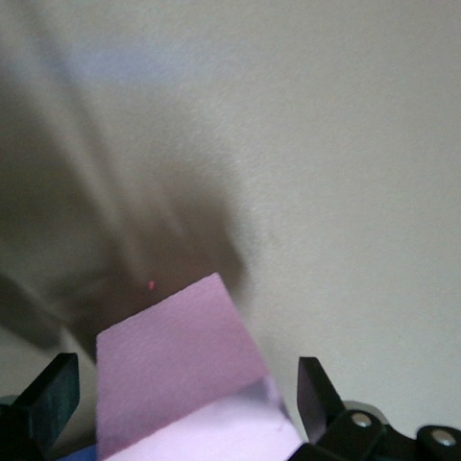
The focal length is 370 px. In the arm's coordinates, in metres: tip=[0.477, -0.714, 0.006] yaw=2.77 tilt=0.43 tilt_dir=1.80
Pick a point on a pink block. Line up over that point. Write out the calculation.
Pink block: pixel (184, 354)
Where the gripper would land: (182, 352)
Gap right in the image ≈ -0.005 m
Gap up in the image ≈ 0.036 m
Image right, in the arm's axes = (cos(yaw), sin(yaw)) = (cos(2.77), sin(2.77)) = (-0.932, 0.363)
Image up, in the arm's axes = (-sin(yaw), cos(yaw)) = (-0.363, -0.932)
Move = gap right × image right + gap up × image up = -0.005 × (-0.932, 0.363) + 0.036 × (-0.363, -0.932) = (-0.008, -0.035) m
Goal = tip + move = (0.477, -0.714) + (-0.008, -0.035) = (0.469, -0.749) m
Distance to move = √((-0.008)² + (-0.035)²) = 0.036 m
Lined up already (within 0.02 m)? 0.036 ≥ 0.02, so no
